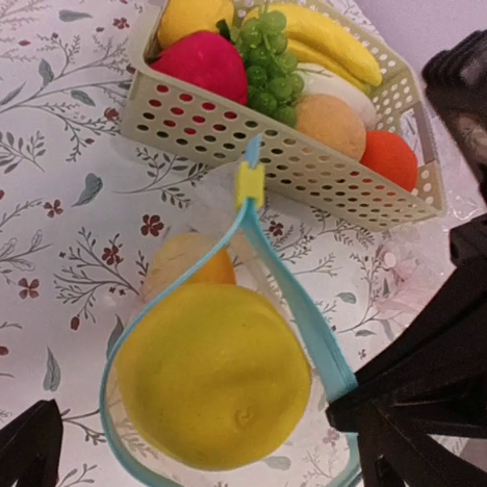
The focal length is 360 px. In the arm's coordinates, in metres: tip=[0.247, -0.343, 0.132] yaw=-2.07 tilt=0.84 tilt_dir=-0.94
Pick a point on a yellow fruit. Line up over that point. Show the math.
Yellow fruit: at (212, 376)
Where the gripper would land: (192, 417)
Offset right in the picture: about 0.005 m
Offset up in the picture: about 0.013 m
Picture right, in the arm's axes = (cos(yaw), sin(yaw)) = (cos(-2.07), sin(-2.07)) = (-0.479, -0.878)
Picture up, in the arm's axes = (-sin(yaw), cos(yaw)) = (0.878, -0.479)
Move = offset right * picture right + offset up * picture up = 0.005 * (-0.479, -0.878) + 0.013 * (0.878, -0.479) = (0.009, -0.011) m
New position = tip + move = (0.247, -0.343) + (0.009, -0.011) = (0.256, -0.354) m
Length of the move = sqrt(0.009^2 + (-0.011)^2) = 0.014 m
Lined up before moving (within 0.02 m)? 0.014 < 0.02, so yes
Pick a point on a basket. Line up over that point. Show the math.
Basket: at (296, 156)
Where the gripper would land: (192, 417)
Offset right in the picture: about 0.099 m
Offset up in the picture: about 0.149 m
Picture right, in the arm's axes = (cos(yaw), sin(yaw)) = (cos(-2.07), sin(-2.07)) = (-0.479, -0.878)
Picture up, in the arm's axes = (-sin(yaw), cos(yaw)) = (0.878, -0.479)
Move = offset right * picture right + offset up * picture up = 0.099 * (-0.479, -0.878) + 0.149 * (0.878, -0.479) = (0.083, -0.158) m
New position = tip + move = (0.247, -0.343) + (0.083, -0.158) = (0.330, -0.501) m
Length of the move = sqrt(0.083^2 + (-0.158)^2) = 0.178 m
Lined up before moving (within 0.02 m)? 0.178 >= 0.02, so no
